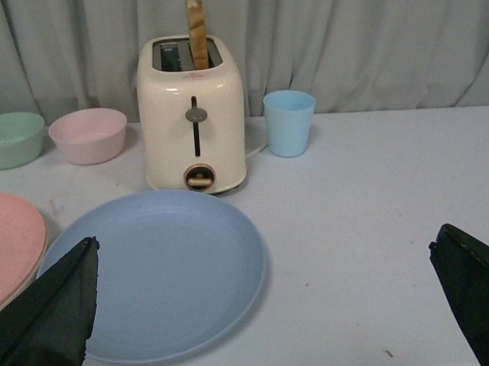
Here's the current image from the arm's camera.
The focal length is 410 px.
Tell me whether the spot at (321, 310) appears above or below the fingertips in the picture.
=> Below.
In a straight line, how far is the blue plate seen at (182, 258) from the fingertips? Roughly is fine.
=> 36 centimeters.
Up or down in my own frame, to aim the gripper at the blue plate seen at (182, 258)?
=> Down.
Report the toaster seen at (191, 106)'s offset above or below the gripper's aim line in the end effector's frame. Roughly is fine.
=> 13 centimeters down.
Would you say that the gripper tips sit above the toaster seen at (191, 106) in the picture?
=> No.
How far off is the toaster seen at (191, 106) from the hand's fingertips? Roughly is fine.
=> 38 centimeters.
